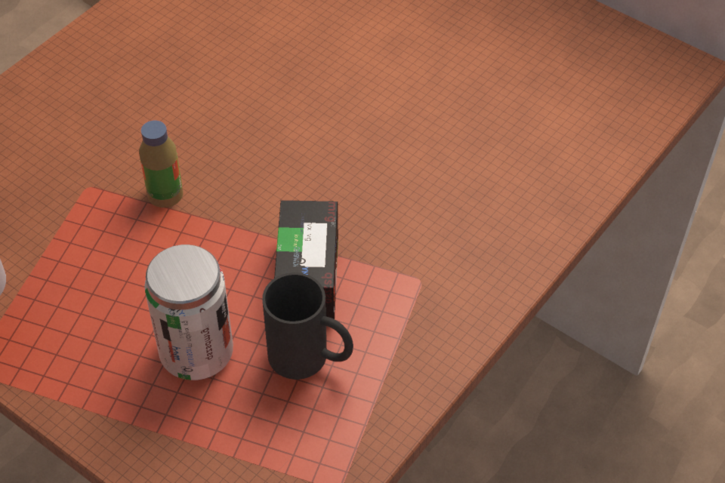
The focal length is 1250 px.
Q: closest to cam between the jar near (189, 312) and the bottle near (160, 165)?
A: the jar
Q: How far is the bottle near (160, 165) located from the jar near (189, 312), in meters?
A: 0.3 m
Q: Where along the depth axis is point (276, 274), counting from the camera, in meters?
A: 1.4 m
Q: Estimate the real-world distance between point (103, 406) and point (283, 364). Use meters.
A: 0.2 m
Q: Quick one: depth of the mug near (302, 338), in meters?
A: 1.3 m
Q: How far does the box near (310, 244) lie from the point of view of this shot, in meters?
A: 1.4 m
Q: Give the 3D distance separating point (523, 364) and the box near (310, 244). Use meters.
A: 1.0 m
